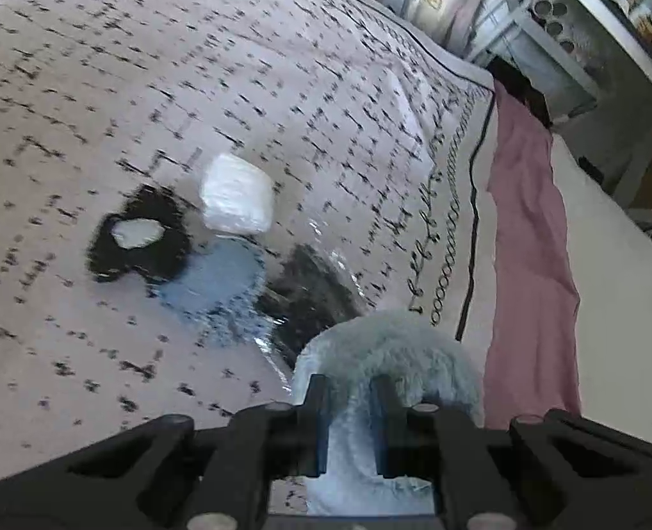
How far apart are the point at (8, 495) and the point at (615, 187) in real space, point to point in mm? No need to be exact. Format: JSON Answer: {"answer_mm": 1389}
How far apart are the point at (261, 162) and the point at (138, 373) in real space, point to point in mm? No need to be exact. Format: JSON Answer: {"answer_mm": 173}
How far apart are the point at (593, 447) and the point at (39, 49) in real space, point to point in mm? No need to be exact. Format: JSON Answer: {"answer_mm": 394}
What depth does the camera see the point at (505, 57) at in mm? No need to be exact. Format: JSON Answer: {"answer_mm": 1050}
Give me the depth of the point at (8, 495). [mm] No need to be exact. Format: JSON Answer: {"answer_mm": 57}
Tell me how far into the scene the point at (615, 187) sits, measured from the camera. [mm] No need to be exact. Format: JSON Answer: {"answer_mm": 1131}
